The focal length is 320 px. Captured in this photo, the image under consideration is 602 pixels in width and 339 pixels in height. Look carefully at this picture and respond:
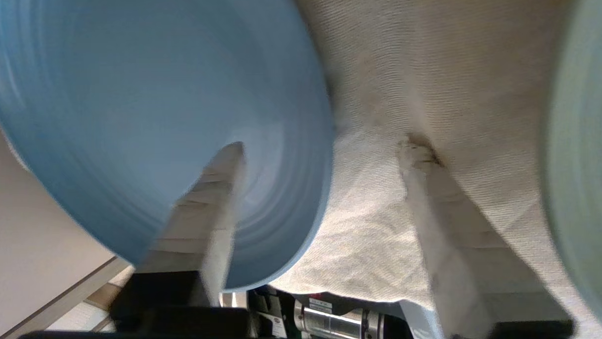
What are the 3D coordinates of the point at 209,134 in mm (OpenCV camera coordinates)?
(-44, -17, 153)

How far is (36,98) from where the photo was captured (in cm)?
16.6

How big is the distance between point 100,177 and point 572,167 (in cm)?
21.5

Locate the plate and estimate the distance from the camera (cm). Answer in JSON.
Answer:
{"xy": [128, 88], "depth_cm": 16.0}

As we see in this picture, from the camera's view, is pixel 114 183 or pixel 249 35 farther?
pixel 114 183

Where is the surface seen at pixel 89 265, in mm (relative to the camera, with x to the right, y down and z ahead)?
(-181, 82, 270)

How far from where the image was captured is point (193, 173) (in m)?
0.18

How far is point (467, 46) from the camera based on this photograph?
83mm

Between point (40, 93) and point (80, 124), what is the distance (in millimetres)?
23

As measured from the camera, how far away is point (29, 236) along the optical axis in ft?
0.76

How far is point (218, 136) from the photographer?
5.92 inches

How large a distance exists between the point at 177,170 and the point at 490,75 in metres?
0.16

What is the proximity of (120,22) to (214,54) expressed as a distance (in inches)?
1.96

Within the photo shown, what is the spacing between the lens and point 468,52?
8.4 cm

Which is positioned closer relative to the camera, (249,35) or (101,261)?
(249,35)

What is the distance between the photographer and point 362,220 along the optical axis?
0.15 m

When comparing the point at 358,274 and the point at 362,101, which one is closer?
the point at 362,101

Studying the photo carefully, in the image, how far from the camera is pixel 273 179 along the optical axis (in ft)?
0.47
